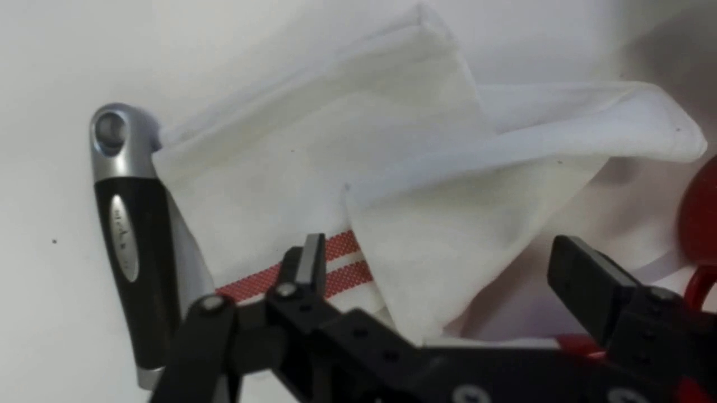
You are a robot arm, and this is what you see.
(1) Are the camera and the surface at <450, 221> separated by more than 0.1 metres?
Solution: yep
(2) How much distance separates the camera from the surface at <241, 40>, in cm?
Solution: 19.0 centimetres.
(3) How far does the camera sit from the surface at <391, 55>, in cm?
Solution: Around 16.9 centimetres.
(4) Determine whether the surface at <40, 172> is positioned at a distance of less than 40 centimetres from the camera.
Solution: yep
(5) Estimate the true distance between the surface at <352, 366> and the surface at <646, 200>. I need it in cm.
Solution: Approximately 19.3 centimetres.
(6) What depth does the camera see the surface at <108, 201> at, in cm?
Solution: 17.8 centimetres, roughly.
